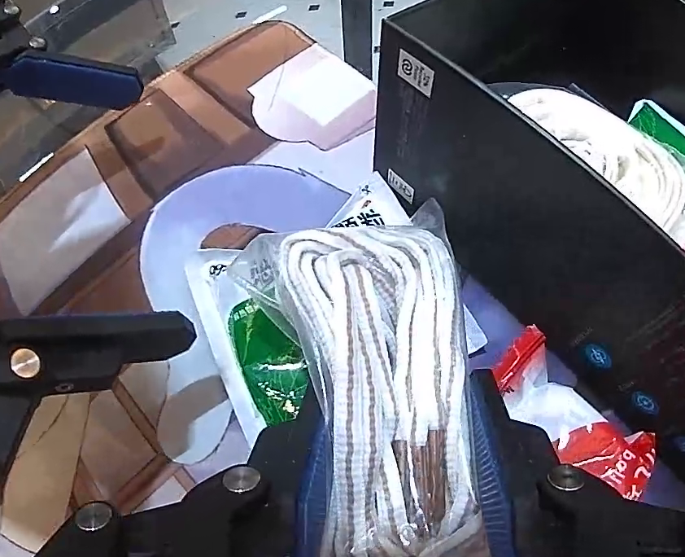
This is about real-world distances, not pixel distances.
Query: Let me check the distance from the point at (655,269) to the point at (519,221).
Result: 39mm
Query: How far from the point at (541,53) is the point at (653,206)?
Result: 92mm
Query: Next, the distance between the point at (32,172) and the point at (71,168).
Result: 26mm
